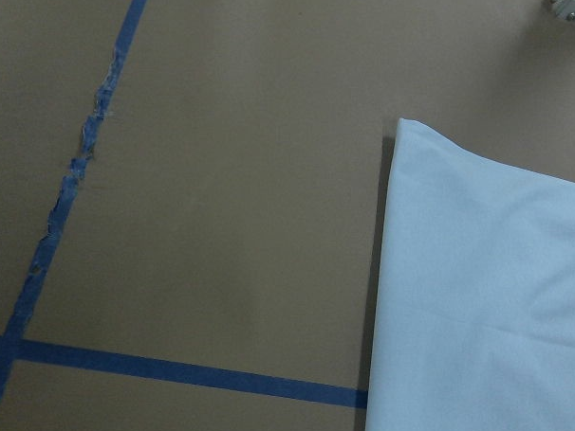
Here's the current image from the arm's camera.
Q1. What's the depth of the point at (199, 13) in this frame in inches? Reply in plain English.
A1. Estimated at 13.4in.

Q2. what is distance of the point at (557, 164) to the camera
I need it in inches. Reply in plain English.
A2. The camera is 14.3in from the point at (557, 164).

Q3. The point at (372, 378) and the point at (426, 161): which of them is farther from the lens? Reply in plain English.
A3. My answer is the point at (426, 161).

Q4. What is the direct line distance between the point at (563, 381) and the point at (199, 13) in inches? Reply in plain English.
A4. It comes to 14.3in.

